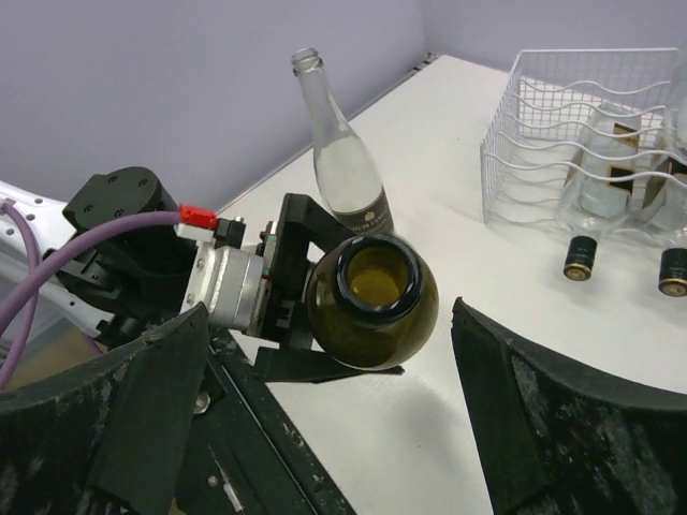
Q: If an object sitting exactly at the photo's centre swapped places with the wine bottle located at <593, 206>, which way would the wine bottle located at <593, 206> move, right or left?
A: Left.
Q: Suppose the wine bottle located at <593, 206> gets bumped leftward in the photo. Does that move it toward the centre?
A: Yes.
